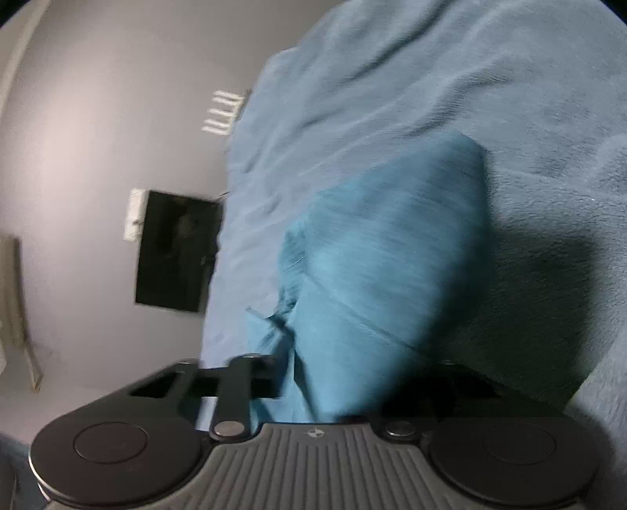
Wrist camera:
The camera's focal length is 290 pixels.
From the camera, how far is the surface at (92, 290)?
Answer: 1524 millimeters
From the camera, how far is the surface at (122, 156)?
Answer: 1367 millimeters
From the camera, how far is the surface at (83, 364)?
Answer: 1594 millimeters
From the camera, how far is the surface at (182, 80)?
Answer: 1330 millimeters
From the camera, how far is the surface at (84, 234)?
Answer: 1413 millimeters
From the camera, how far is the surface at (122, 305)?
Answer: 1633 millimeters
